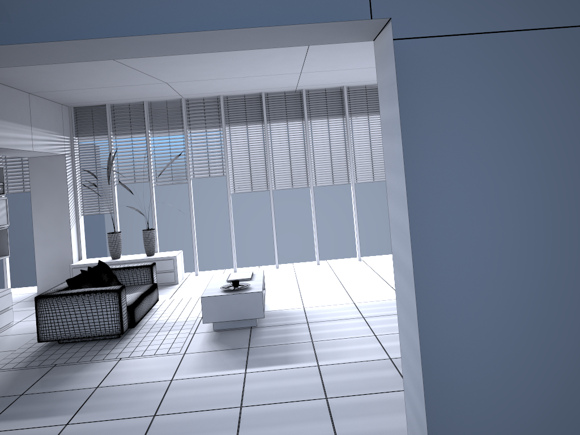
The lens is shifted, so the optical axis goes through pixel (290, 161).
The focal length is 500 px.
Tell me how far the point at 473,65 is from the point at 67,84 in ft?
19.2

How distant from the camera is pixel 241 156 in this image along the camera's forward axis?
8.71m

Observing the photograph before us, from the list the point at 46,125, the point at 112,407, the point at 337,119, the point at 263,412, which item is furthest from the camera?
the point at 337,119

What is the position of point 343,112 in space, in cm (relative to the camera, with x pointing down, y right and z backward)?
(-86, 94, -881)

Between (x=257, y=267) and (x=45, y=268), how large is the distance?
3484 millimetres

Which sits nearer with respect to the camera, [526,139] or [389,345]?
[526,139]

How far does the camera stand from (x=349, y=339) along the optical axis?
4703 millimetres

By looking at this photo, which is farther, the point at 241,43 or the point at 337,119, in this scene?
the point at 337,119

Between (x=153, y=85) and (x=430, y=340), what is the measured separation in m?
5.94

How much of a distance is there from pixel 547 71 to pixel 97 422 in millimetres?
3583

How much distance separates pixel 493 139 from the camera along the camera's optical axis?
247 cm

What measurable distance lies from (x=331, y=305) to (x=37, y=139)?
15.8 ft

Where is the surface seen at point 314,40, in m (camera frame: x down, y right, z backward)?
(-0.58, 0.12, -2.36)

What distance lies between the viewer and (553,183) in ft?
8.14

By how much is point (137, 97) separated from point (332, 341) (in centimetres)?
532

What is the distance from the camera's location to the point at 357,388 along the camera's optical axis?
3.64 m

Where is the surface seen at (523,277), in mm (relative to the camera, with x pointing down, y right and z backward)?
(568, 1149, -2461)

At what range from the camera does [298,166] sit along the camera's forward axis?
8.76m

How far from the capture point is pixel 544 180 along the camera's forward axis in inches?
97.6

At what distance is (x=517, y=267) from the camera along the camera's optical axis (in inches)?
96.9

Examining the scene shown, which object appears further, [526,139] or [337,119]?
[337,119]

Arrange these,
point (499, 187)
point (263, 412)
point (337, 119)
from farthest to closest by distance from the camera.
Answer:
point (337, 119), point (263, 412), point (499, 187)

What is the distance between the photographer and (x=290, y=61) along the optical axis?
6.48 m
